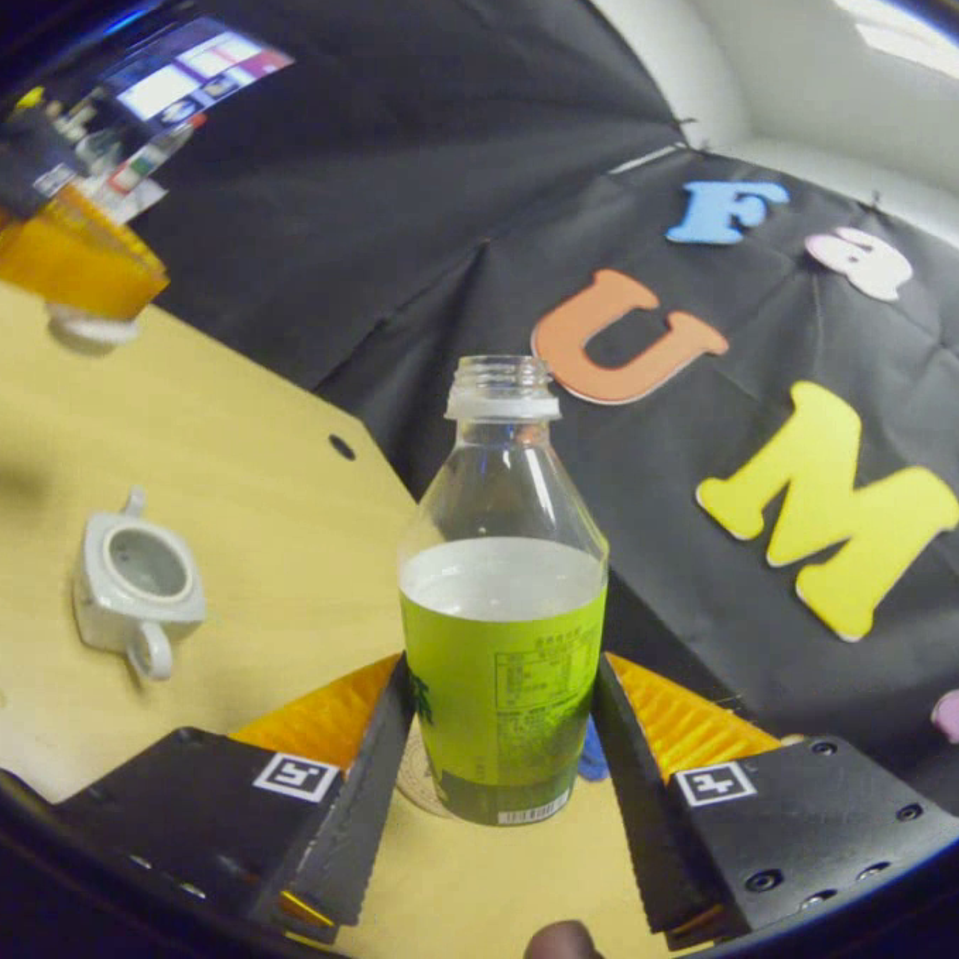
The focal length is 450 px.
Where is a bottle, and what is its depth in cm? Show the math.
Position in the image: (500, 551)
Edge pixels: (400, 590), (605, 590)
Apparent span = 605 - 400 = 205 px
True span ≈ 5.4 cm
Depth = focal length * true span / apparent span = 450 * 5.4 / 205 = 11.9 cm
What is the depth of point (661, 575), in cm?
58.3
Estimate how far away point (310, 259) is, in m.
0.791
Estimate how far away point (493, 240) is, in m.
1.026
